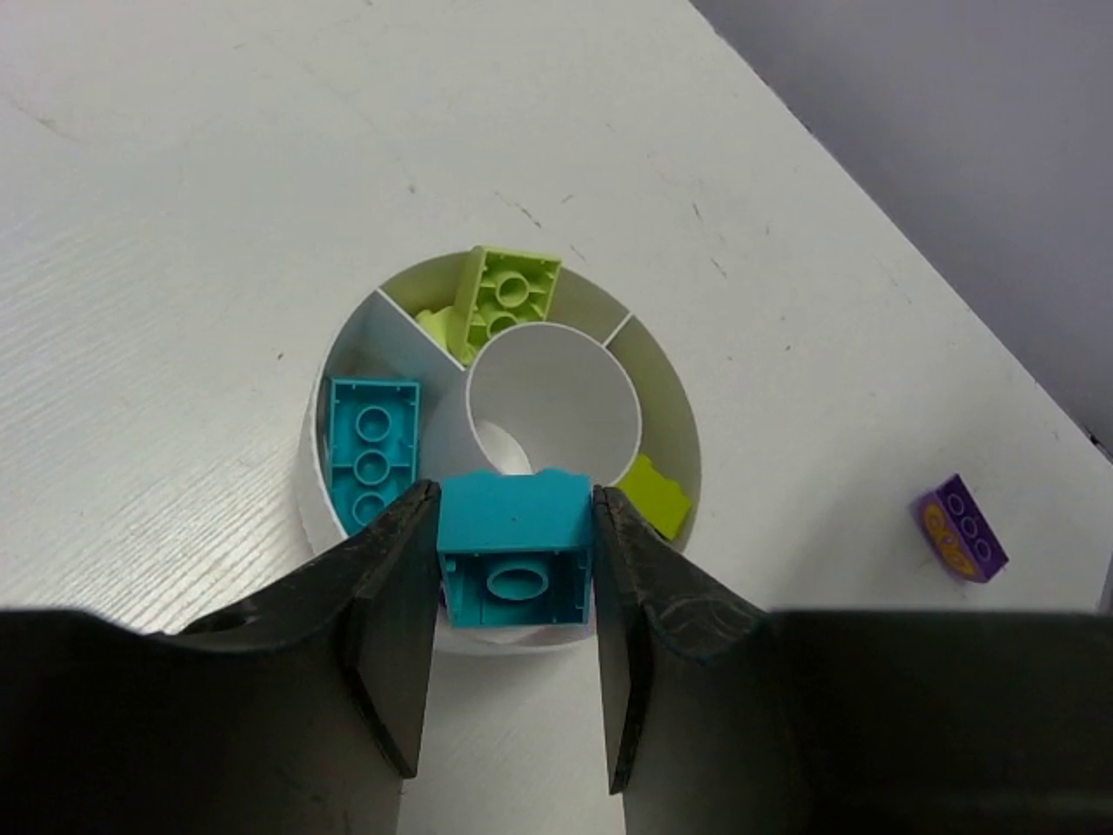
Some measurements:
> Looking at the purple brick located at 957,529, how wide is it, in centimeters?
Approximately 4 cm.
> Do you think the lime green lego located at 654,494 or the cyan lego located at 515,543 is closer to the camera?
The cyan lego.
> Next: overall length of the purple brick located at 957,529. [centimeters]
Approximately 6 cm.
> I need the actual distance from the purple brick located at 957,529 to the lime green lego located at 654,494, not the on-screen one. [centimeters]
Approximately 28 cm.
